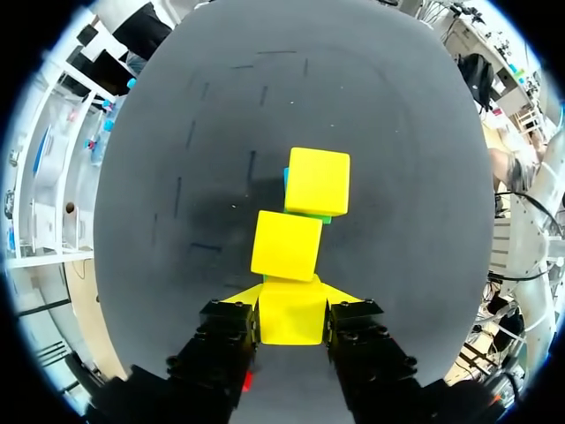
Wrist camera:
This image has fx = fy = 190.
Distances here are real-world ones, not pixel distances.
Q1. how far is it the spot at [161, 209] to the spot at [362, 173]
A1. About 0.228 m.

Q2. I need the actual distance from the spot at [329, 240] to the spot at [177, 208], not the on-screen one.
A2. About 0.167 m.

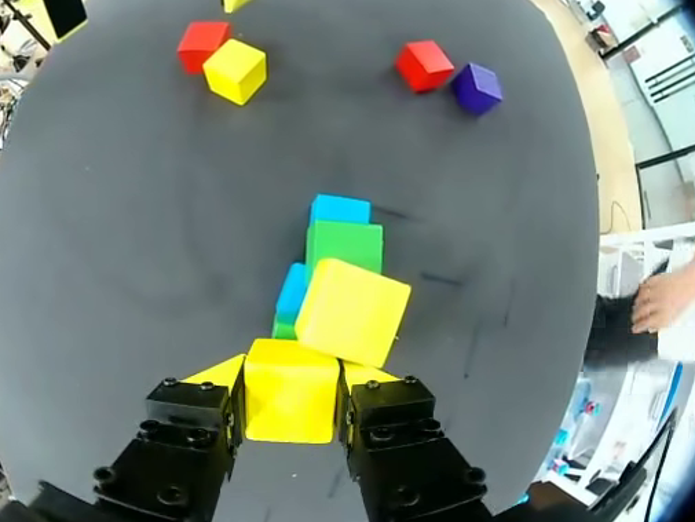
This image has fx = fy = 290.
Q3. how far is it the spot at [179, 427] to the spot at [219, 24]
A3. About 0.227 m.

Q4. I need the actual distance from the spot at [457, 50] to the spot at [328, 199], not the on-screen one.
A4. About 0.226 m.

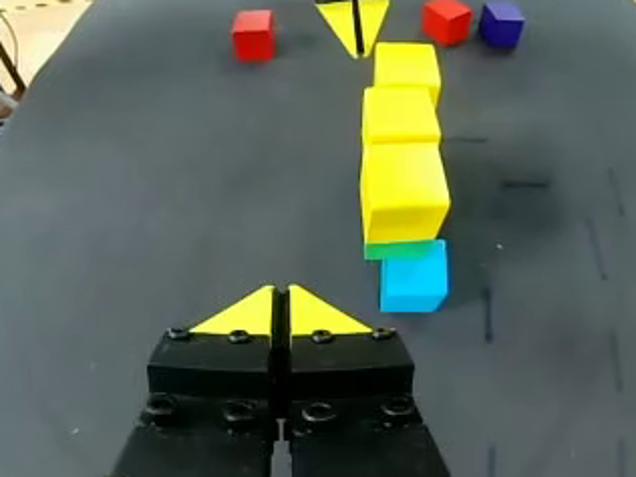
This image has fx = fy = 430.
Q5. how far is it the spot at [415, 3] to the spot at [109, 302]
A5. About 0.367 m.

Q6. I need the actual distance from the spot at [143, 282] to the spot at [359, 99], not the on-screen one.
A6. About 0.194 m.

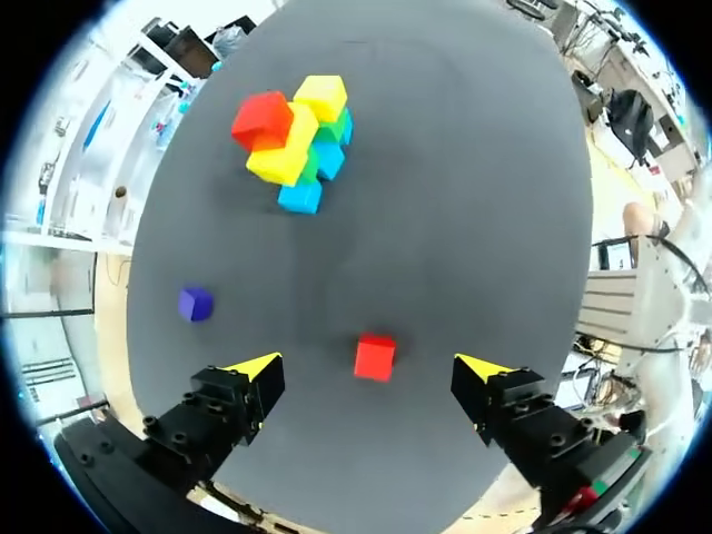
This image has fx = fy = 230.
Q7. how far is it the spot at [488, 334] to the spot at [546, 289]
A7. About 0.083 m.

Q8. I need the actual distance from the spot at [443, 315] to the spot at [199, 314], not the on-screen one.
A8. About 0.266 m.

